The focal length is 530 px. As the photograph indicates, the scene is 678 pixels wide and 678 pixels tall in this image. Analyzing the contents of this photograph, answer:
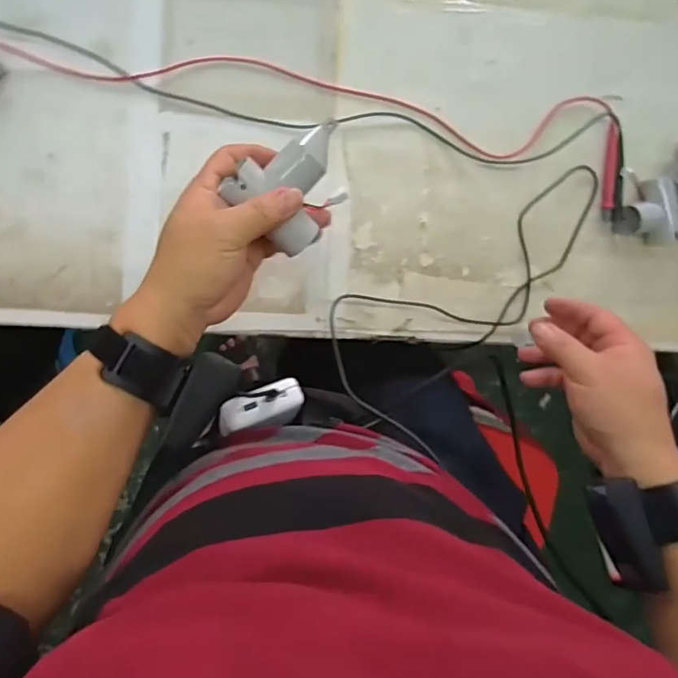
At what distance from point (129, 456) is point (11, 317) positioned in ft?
0.988

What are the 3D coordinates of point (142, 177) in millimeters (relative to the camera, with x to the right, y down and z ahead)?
(-215, -177, 539)

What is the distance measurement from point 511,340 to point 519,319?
0.027 m

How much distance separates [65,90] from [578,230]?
1.961 feet

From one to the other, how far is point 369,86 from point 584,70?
253 millimetres

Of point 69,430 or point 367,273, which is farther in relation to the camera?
point 367,273

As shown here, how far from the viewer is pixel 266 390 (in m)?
0.444

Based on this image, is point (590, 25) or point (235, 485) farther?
point (590, 25)

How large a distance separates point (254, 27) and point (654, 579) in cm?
60.2

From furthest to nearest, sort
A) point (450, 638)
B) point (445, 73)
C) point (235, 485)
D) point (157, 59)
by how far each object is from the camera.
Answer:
point (445, 73), point (157, 59), point (235, 485), point (450, 638)

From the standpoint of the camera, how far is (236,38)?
1.772 feet

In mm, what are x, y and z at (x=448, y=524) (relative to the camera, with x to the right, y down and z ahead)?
(60, 103, 325)

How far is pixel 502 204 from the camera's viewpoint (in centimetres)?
61.0

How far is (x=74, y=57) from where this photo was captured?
1.647ft

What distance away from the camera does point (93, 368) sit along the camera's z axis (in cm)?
33.0

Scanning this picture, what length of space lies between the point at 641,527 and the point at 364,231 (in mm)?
355

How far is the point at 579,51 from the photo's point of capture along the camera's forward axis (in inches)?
23.66

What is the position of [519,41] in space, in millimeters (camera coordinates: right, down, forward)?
(205, -341, 587)

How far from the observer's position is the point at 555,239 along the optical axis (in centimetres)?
63.1

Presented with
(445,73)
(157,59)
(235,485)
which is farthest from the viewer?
(445,73)

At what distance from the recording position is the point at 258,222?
34.3cm

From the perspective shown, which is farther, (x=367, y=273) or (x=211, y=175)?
(x=367, y=273)

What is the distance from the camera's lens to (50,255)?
1.730 feet
